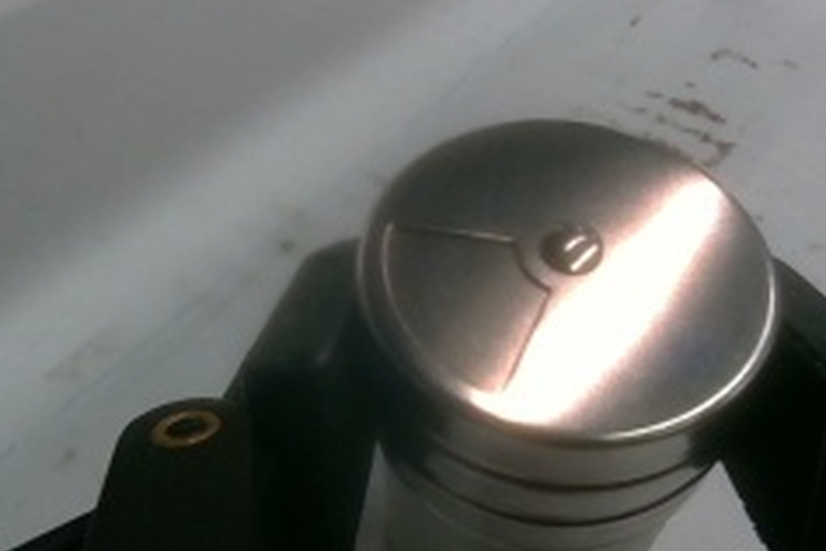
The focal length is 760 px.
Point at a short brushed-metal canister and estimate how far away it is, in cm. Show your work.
Location: (569, 291)
Edge pixels: (359, 288), (706, 467)
Apparent size = √((706 − 359)² + (467 − 288)²) = 390 px
Real size ≈ 3.2 cm
Depth = focal length × real size / apparent size = 760 × 3.2 / 390 = 6.2 cm
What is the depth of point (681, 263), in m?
0.07
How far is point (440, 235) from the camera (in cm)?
6.5
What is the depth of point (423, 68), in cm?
23.0
